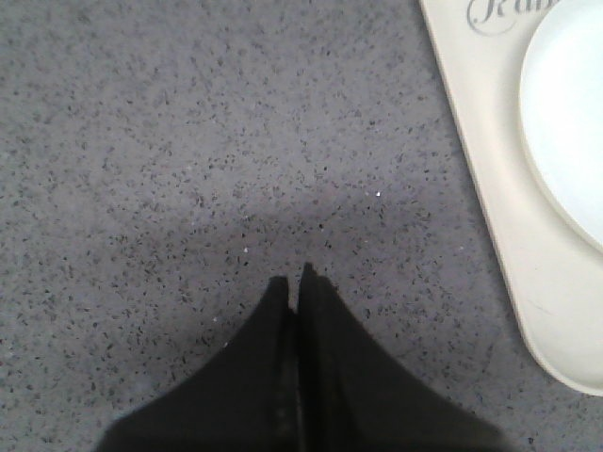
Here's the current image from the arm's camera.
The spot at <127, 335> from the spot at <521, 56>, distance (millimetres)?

I'd say 265mm.

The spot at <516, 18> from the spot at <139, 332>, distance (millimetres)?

I'd say 276mm.

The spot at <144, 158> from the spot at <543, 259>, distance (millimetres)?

I'd say 217mm.

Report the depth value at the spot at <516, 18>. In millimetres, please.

Approximately 279mm.

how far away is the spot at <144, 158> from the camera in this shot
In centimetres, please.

Somewhere near 25.4cm.

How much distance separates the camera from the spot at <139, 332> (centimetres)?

About 22.7cm from the camera.

